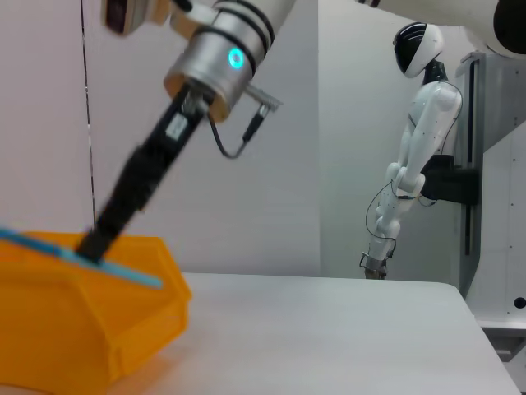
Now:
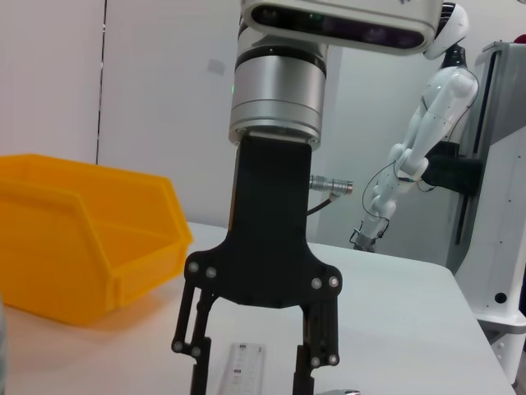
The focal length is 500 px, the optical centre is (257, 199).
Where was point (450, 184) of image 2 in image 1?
[451, 196]
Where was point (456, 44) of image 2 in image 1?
[434, 59]
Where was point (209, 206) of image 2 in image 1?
[210, 254]
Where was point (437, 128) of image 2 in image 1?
[428, 143]
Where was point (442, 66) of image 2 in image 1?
[423, 82]
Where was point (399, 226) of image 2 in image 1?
[407, 244]
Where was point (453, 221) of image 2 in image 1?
[459, 232]
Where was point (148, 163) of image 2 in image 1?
[145, 220]
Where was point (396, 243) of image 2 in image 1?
[407, 261]
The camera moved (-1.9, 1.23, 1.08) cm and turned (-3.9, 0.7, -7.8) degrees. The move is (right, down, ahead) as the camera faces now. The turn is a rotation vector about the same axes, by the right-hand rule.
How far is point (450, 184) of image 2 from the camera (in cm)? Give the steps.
In image 1: (451, 196)
Lens distortion: small
Corrected for the turn = (451, 196) rotated by (3.9, -0.7, 7.8) degrees = (445, 188)
Parallax in x = 445 - 450 = -5 px, too small to triangulate
Depth ~ 190.1 cm
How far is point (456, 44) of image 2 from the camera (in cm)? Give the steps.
In image 1: (434, 59)
Lens distortion: small
Corrected for the turn = (434, 59) rotated by (3.9, -0.7, 7.8) degrees = (451, 48)
Parallax in x = 451 - 456 = -5 px, too small to triangulate
Depth ~ 189.4 cm
